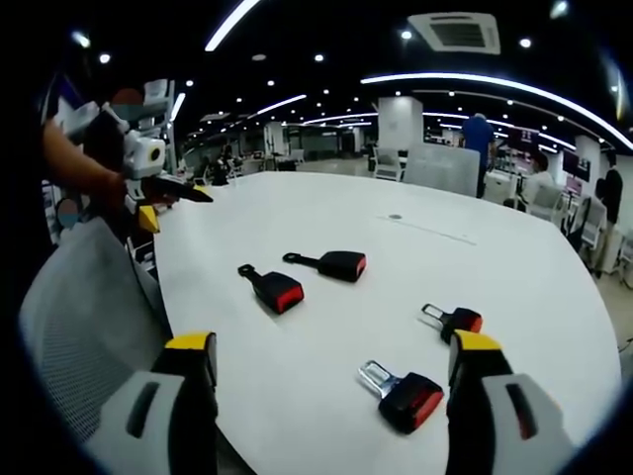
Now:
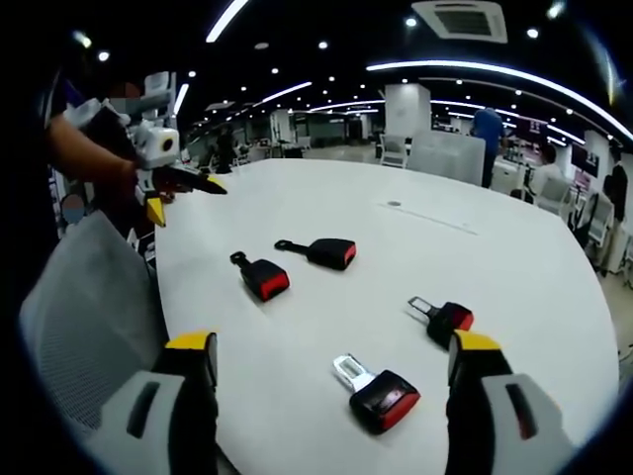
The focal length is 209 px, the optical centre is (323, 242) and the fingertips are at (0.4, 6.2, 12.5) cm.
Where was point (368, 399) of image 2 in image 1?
[399, 401]
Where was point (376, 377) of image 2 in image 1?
[401, 380]
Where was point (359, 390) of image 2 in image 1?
[387, 393]
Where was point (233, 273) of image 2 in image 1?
[244, 286]
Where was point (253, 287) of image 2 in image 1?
[267, 300]
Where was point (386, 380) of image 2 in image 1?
[413, 382]
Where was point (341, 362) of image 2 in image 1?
[366, 369]
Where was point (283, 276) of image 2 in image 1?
[298, 288]
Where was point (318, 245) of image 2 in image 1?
[329, 258]
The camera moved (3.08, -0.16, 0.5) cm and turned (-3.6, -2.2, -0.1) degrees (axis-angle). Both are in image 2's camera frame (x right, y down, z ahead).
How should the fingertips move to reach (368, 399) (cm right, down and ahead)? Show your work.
Match in image 1: (399, 401)
Lens distortion: too large to triangulate
Depth by eye ≈ 12.6 cm
Right of the camera ≈ 3.5 cm
Down from the camera ≈ 12.1 cm
Offset = (right, down, depth) − fingertips = (3.5, 12.1, 12.6) − (0.4, 6.2, 12.5) = (3.1, 5.9, 0.1) cm
Is that point where the fingertips would close? no
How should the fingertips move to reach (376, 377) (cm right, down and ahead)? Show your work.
Match in image 1: (401, 380)
Lens distortion: too large to triangulate
Depth by eye ≈ 14.6 cm
Right of the camera ≈ 4.4 cm
Down from the camera ≈ 11.4 cm
Offset = (right, down, depth) − fingertips = (4.4, 11.4, 14.6) − (0.4, 6.2, 12.5) = (4.0, 5.2, 2.1) cm
Is that point where the fingertips would close? no
